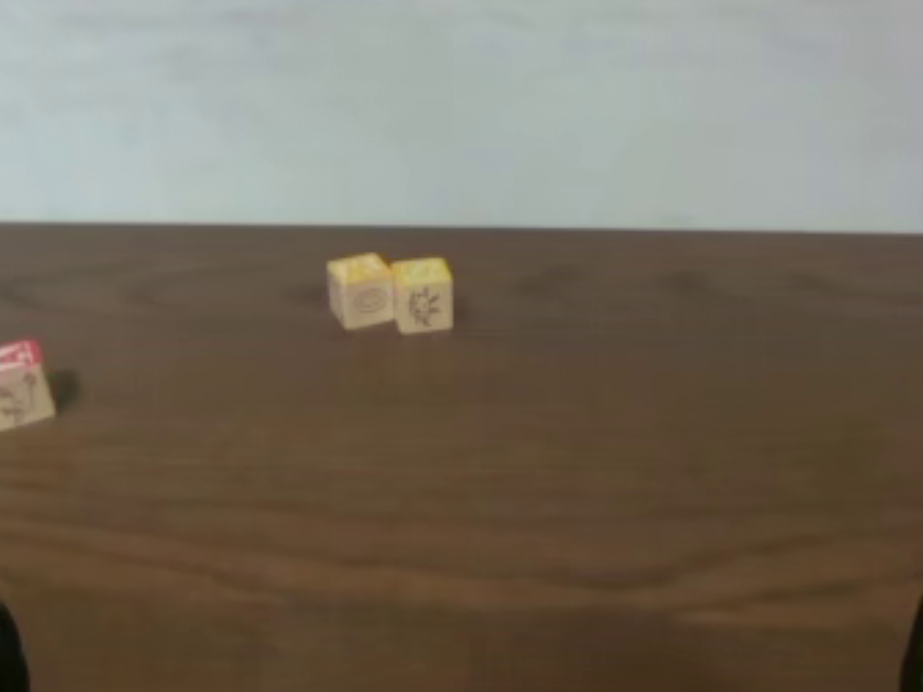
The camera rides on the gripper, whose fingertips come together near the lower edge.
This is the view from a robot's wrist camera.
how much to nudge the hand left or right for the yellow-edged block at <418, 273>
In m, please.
left by 0.017 m
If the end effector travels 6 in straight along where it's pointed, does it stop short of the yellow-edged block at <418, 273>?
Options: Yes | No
Yes
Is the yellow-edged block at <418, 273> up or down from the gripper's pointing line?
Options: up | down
down
